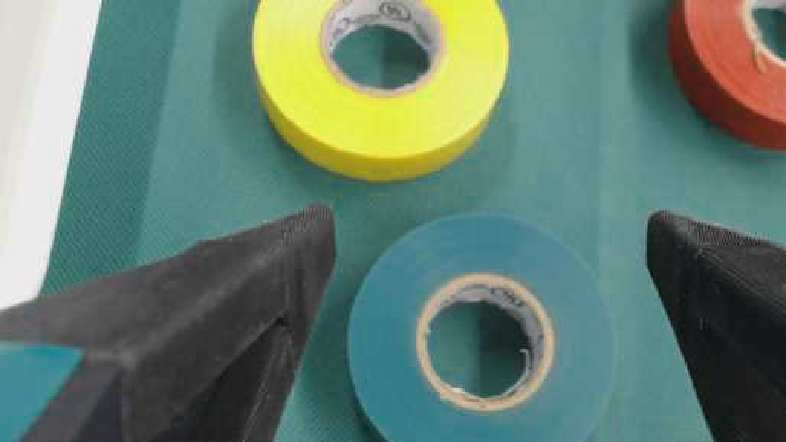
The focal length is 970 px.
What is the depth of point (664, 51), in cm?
31.9
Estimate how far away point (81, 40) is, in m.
0.24
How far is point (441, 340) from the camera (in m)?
0.27
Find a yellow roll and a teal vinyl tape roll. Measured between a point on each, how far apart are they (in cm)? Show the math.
Yellow roll: at (369, 133), depth: about 27.1 cm
Teal vinyl tape roll: at (464, 436), depth: about 24.5 cm
Gap across the image: about 8.2 cm
Depth gap = 27.1 - 24.5 = 2.6 cm
Distance = sqrt(gap across the image^2 + depth gap^2) = sqrt(8.2^2 + 2.6^2) = 8.6 cm
